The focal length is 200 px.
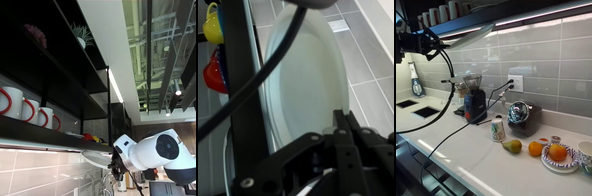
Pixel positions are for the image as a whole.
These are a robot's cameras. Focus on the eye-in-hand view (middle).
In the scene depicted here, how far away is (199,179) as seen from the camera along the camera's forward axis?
60.4 centimetres

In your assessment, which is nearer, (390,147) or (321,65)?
(390,147)

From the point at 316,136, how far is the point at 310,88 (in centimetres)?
11.7

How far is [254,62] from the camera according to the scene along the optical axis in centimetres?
38.2

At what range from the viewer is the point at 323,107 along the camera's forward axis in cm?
21.5

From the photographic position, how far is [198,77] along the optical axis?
79.4 cm

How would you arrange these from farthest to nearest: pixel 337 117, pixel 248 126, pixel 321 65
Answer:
pixel 248 126
pixel 321 65
pixel 337 117

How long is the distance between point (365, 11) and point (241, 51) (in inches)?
30.69

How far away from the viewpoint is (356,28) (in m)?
0.90

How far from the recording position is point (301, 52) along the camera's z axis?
231 millimetres

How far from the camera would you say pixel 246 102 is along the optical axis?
331 mm

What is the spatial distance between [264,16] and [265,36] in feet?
0.46

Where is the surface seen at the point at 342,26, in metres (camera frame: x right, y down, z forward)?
(0.216, -0.330, 0.912)

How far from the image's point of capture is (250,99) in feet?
1.09

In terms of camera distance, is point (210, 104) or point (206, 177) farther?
point (210, 104)

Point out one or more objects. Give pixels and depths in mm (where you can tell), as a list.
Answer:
- white oval-looking plate [307, 76]: 233 mm
- black cable [263, 76]
- yellow cup [213, 28]: 540 mm
- red cup [214, 76]: 460 mm

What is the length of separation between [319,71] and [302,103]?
4.9 cm

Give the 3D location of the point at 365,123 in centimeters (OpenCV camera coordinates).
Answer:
(23.8, 8.8, 66.9)
